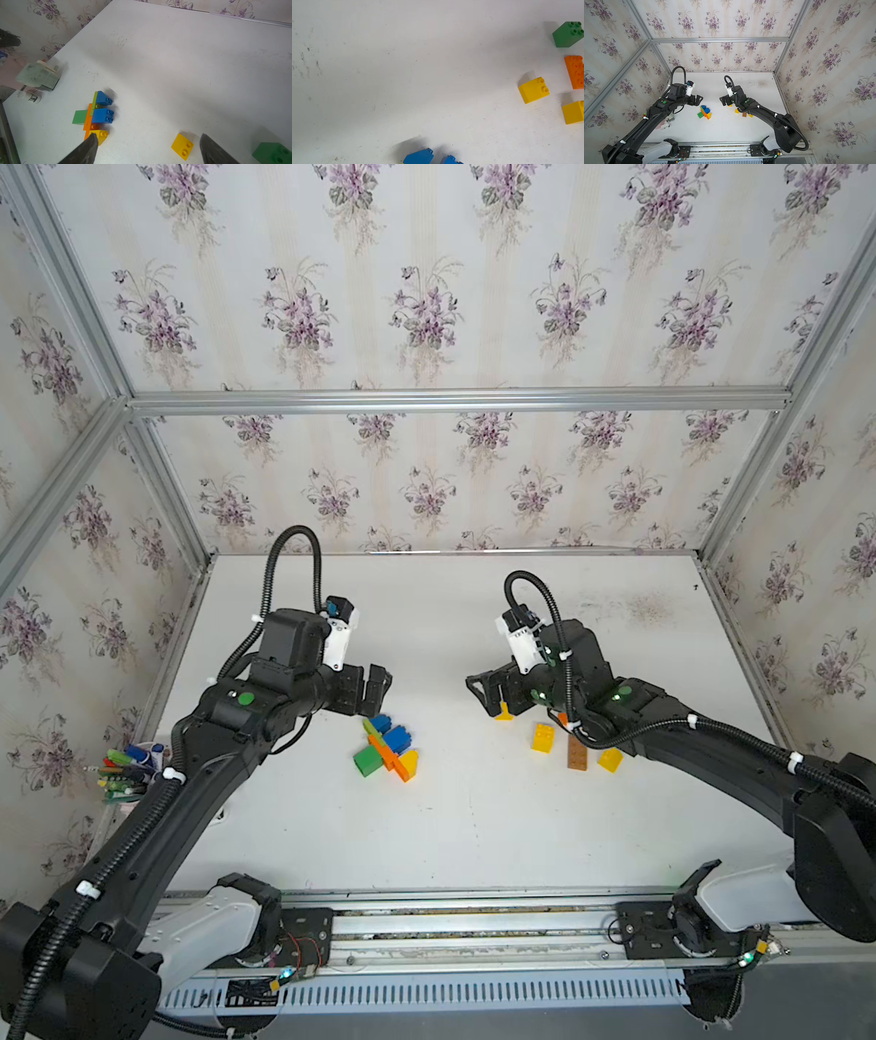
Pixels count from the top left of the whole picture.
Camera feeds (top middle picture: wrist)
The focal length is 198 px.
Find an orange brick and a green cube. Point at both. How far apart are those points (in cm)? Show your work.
Orange brick: pixel (578, 72), depth: about 37.8 cm
Green cube: pixel (569, 34), depth: about 37.4 cm
Gap across the image: about 6.9 cm
Depth gap = 37.8 - 37.4 = 0.4 cm
Distance = sqrt(gap across the image^2 + depth gap^2) = sqrt(6.9^2 + 0.4^2) = 6.9 cm
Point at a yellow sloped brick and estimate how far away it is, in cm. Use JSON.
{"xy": [534, 90], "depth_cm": 33.7}
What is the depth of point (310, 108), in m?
0.287
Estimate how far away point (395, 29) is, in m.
0.352
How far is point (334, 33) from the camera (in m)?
0.330
